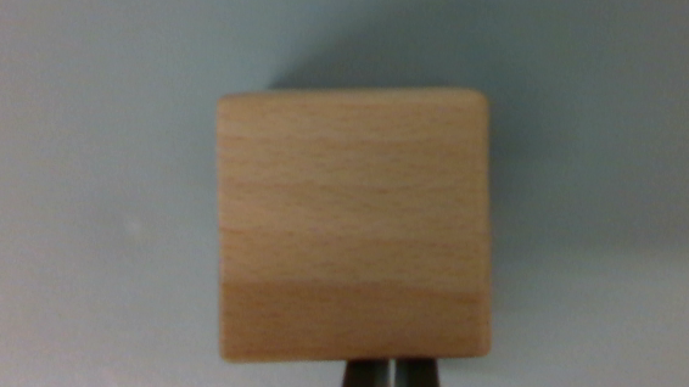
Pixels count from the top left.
gripper opening for the cube	1.7 in
estimated depth of the cube	4.6 in
